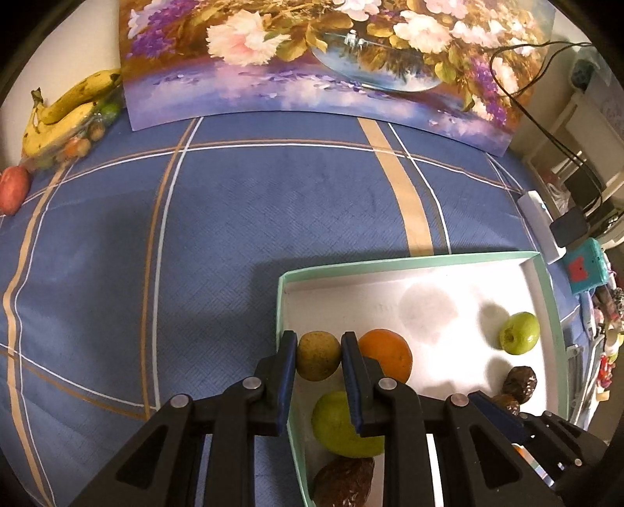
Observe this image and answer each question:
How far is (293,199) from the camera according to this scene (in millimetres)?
179

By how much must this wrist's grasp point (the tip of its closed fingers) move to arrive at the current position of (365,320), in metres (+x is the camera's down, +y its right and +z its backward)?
(-0.004, 0.033, -0.025)

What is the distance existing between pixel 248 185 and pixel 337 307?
0.119 meters

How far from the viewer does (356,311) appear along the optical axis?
0.513 ft

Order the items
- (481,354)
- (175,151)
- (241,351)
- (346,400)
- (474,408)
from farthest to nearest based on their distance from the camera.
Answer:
(175,151) → (481,354) → (241,351) → (346,400) → (474,408)

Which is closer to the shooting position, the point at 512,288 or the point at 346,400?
the point at 346,400

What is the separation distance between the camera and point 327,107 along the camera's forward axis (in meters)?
0.234

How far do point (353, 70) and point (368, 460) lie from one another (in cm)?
35.0

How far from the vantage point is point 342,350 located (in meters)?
0.113

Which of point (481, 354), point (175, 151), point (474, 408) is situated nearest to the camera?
point (474, 408)

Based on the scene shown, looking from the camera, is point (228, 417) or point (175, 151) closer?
point (228, 417)

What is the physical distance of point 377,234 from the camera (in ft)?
0.581

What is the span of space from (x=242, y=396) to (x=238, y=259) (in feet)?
0.337

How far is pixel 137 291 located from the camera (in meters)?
0.136

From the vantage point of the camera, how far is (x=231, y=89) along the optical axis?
0.196 m

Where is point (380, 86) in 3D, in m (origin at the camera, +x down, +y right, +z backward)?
(-0.224, 0.077, -0.213)

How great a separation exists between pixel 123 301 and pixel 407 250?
21.9 cm

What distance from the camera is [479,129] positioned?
258mm

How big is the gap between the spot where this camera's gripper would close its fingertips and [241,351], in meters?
0.048

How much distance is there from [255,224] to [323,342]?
9.9cm

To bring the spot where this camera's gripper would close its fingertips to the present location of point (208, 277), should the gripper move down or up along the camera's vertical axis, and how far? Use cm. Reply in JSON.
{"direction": "up", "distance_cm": 3.2}

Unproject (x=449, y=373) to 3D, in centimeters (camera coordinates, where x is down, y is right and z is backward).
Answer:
(7.5, 10.1, -15.0)

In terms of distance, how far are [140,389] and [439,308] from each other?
225 millimetres

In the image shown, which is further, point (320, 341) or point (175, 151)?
point (175, 151)

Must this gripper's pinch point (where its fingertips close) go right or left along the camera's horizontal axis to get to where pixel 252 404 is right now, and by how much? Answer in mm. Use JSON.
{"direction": "left", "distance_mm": 21}

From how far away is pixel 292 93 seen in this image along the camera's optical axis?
215 millimetres

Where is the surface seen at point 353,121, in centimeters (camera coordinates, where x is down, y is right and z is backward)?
(-18.3, 4.6, -24.3)
